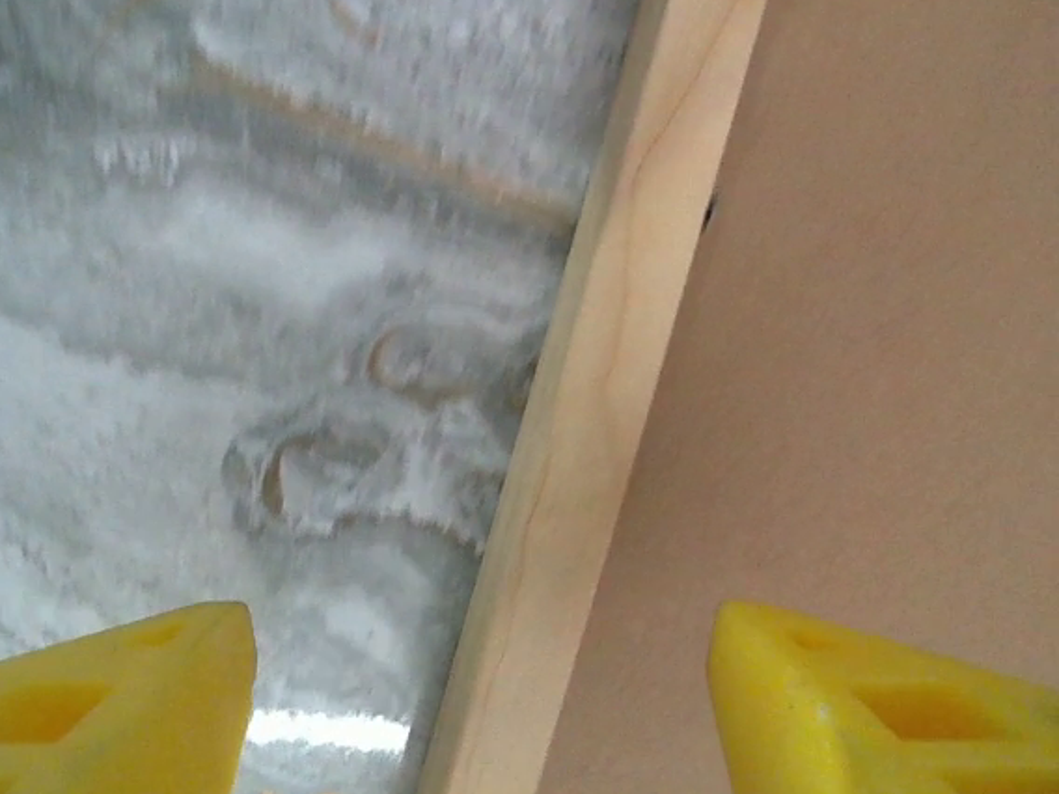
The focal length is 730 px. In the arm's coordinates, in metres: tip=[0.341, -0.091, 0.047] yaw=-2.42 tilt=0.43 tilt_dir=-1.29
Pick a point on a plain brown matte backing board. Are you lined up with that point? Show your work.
Plain brown matte backing board: pixel (849, 455)
Going straight down, the gripper lands at: (444, 562)
Error right in the picture: about 0.076 m
Error up in the picture: about 0.015 m
Picture right, in the arm's axes = (cos(yaw), sin(yaw)) = (cos(-2.42), sin(-2.42)) = (-0.751, -0.661)
Picture up, in the arm's axes = (-sin(yaw), cos(yaw)) = (0.661, -0.751)
Move = error right * picture right + error up * picture up = 0.076 * (-0.751, -0.661) + 0.015 * (0.661, -0.751) = (-0.047, -0.062) m
New position = tip + move = (0.341, -0.091) + (-0.047, -0.062) = (0.294, -0.153) m
Distance to move = sqrt((-0.047)^2 + (-0.062)^2) = 0.078 m
Lined up (within 0.02 m)? 0.078 >= 0.02, so no
